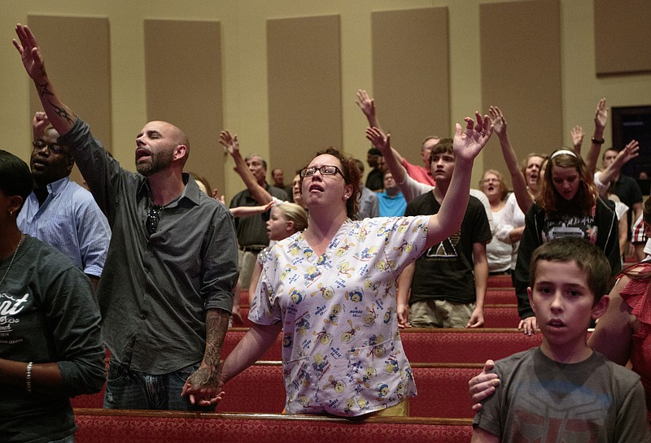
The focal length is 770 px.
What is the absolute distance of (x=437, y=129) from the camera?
29.1 ft

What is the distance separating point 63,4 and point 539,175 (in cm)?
646

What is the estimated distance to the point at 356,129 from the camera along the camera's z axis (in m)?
9.10

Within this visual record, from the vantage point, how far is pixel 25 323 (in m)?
1.69

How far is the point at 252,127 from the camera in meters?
9.23

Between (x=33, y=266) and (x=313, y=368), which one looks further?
(x=313, y=368)

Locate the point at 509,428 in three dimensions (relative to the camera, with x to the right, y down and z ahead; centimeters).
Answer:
(37, 41, 154)

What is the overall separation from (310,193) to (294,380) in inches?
21.2

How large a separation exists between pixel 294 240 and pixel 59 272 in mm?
772

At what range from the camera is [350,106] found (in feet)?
29.9

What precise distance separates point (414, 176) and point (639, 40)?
15.7 feet

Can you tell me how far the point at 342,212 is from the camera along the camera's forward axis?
90.4 inches

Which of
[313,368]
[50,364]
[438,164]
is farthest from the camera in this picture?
[438,164]

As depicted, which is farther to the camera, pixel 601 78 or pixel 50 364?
pixel 601 78

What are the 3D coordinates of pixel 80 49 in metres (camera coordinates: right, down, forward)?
(-2.82, -1.98, 8.90)

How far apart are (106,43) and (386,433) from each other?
7.88 meters

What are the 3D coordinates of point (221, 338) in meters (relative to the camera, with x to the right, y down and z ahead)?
(-0.32, 0.36, 2.36)

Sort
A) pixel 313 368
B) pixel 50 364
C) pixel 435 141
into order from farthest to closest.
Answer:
pixel 435 141 → pixel 313 368 → pixel 50 364

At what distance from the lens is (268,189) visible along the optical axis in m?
6.20

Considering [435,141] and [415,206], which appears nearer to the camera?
[415,206]

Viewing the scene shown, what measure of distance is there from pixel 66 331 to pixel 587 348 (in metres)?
1.11

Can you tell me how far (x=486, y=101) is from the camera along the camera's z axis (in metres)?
8.75

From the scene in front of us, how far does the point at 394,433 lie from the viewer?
6.84ft
